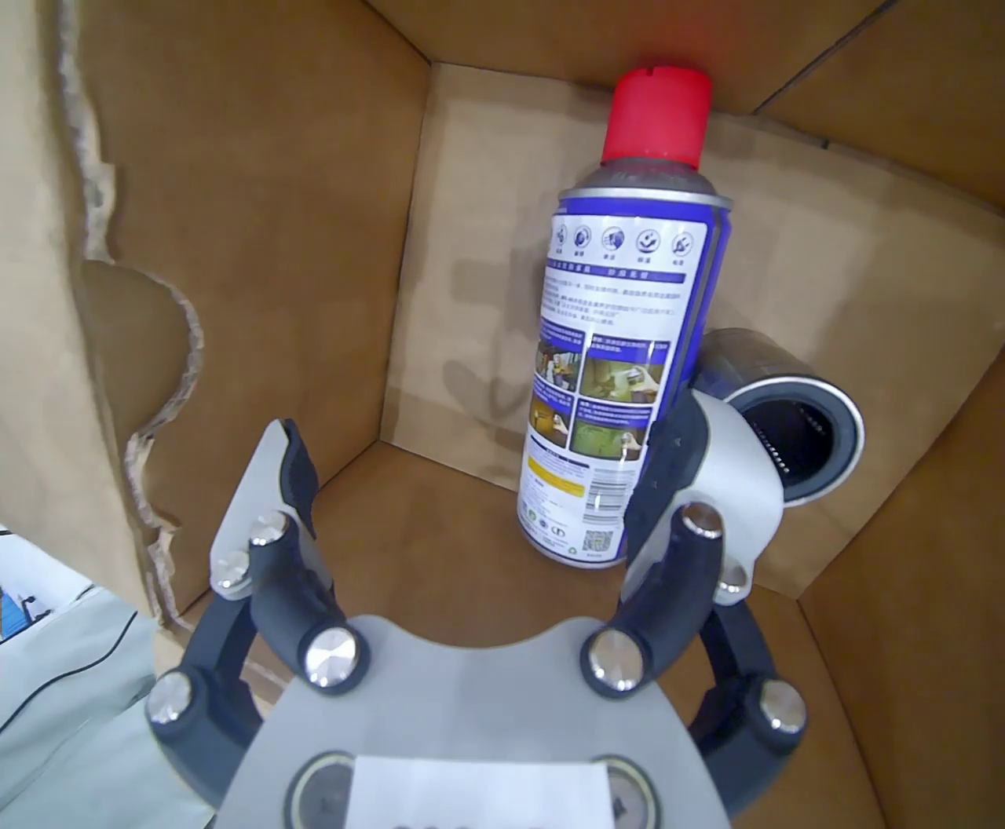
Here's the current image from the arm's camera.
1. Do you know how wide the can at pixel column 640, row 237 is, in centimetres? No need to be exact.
About 6 centimetres.
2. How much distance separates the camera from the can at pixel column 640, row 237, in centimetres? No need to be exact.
The depth is 11 centimetres.
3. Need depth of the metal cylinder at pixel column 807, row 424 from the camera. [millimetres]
About 128 millimetres.
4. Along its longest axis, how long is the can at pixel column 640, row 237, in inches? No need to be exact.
Around 6 inches long.
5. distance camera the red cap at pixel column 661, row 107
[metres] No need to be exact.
Maybe 0.11 metres.
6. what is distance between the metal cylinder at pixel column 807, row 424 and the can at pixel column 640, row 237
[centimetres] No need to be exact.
9 centimetres or so.
